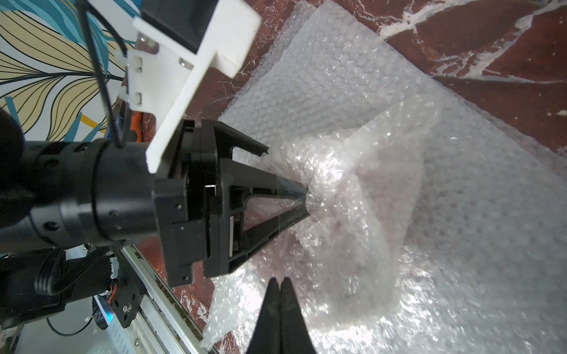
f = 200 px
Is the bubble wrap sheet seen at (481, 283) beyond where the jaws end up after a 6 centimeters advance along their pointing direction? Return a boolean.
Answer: False
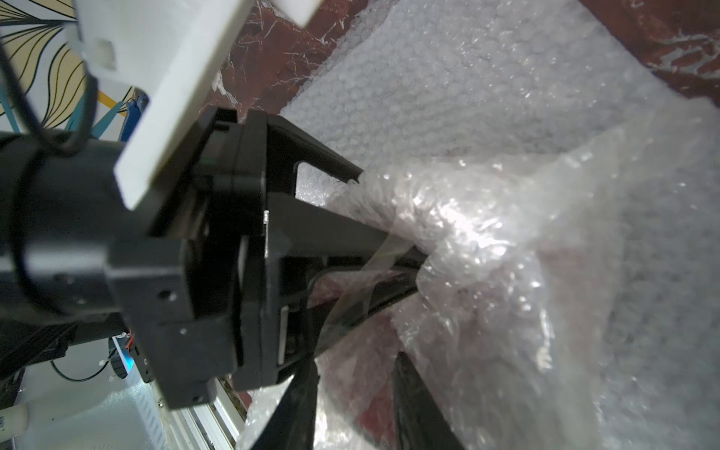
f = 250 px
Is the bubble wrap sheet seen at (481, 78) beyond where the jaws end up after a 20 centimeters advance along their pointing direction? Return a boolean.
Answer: False
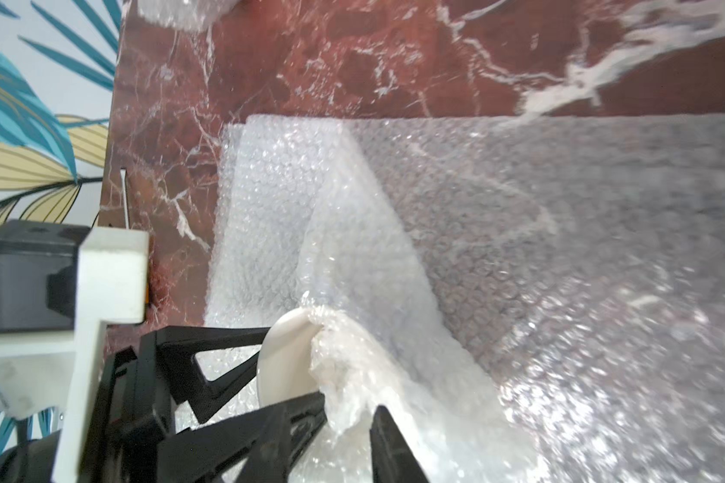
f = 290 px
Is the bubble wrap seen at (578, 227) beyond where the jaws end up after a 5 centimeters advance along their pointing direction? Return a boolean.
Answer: True
